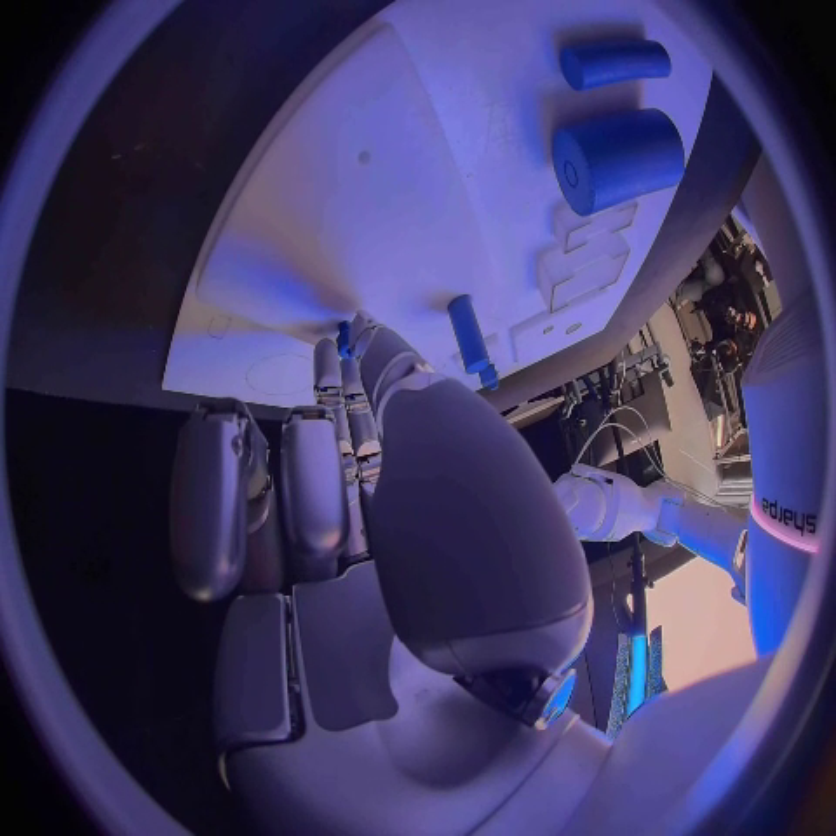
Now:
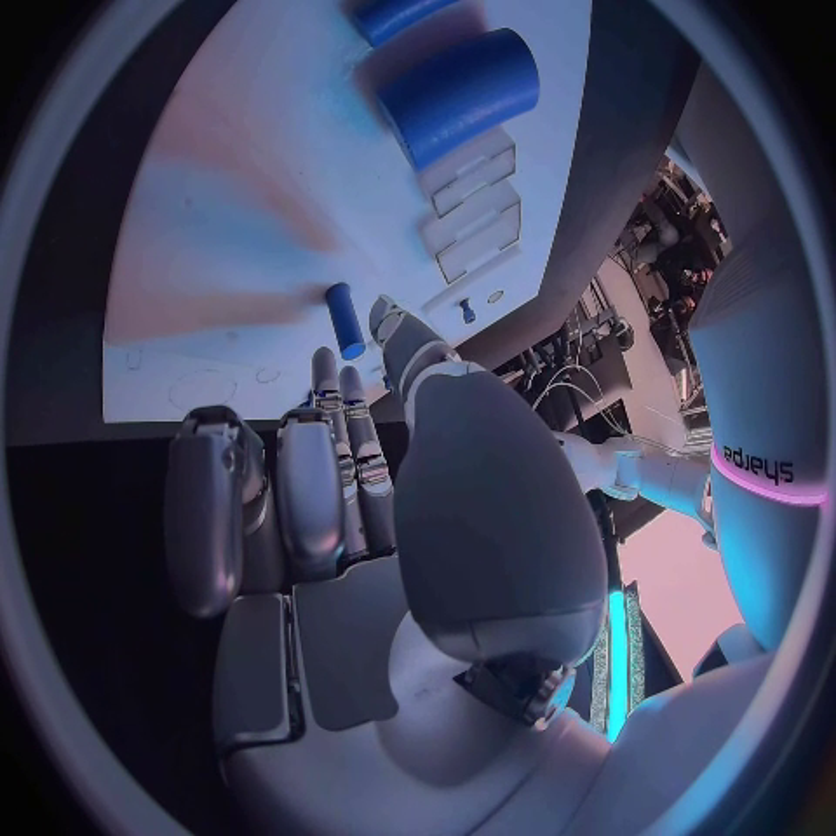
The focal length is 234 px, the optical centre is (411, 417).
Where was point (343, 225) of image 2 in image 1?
[483, 238]
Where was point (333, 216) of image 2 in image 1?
[478, 227]
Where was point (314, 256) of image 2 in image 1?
[447, 261]
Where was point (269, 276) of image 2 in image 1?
[398, 269]
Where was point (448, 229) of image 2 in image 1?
[567, 263]
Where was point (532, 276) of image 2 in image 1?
[606, 312]
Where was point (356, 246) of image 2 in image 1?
[485, 261]
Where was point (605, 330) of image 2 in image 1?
[648, 366]
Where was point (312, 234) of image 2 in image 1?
[454, 239]
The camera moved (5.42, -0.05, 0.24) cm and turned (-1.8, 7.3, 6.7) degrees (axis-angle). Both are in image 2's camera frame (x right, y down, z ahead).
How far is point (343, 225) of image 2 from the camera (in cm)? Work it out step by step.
Match in image 1: (483, 238)
Lens distortion: too large to triangulate
Depth ~ 11.2 cm
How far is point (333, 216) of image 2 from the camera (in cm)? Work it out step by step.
Match in image 1: (478, 227)
Lens distortion: too large to triangulate
Depth ~ 10.5 cm
